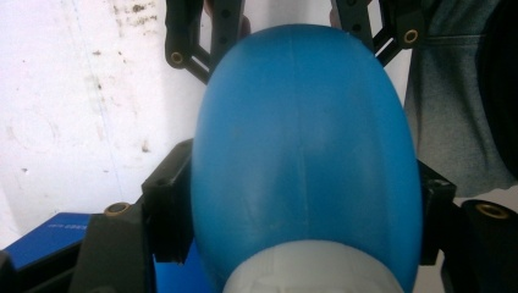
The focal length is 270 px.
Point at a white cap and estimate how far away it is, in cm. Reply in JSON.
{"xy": [314, 269], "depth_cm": 5.0}
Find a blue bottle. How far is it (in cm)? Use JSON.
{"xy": [306, 151], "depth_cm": 6.2}
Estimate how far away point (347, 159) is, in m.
0.061
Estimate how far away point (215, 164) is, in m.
0.066
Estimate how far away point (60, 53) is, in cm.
25.6
